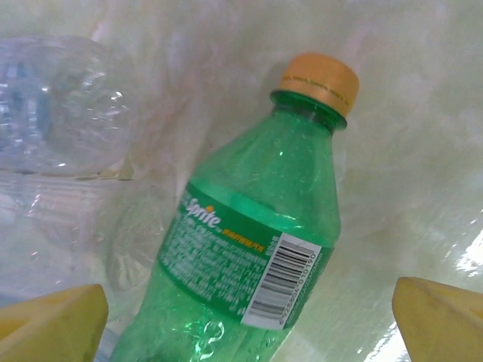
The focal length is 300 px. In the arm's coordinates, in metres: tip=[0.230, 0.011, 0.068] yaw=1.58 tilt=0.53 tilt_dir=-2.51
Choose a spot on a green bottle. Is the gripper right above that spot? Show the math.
Green bottle: at (249, 241)
Going straight down, the gripper lands at: (249, 296)
Offset right in the image ≈ 0.002 m
Offset up in the image ≈ 0.018 m
Image right, in the arm's axes = (cos(yaw), sin(yaw)) = (cos(1.58), sin(1.58)) = (-0.009, 1.000)
Image up, in the arm's axes = (-sin(yaw), cos(yaw)) = (-1.000, -0.009)
Move = offset right × image right + offset up × image up = 0.002 × (-0.009, 1.000) + 0.018 × (-1.000, -0.009) = (-0.018, 0.002) m
New position = tip + move = (0.230, 0.011) + (-0.018, 0.002) = (0.212, 0.013) m
Length of the move = √((-0.018)² + 0.002²) = 0.018 m
Lined up (within 0.02 m)? 0.018 < 0.02, so yes
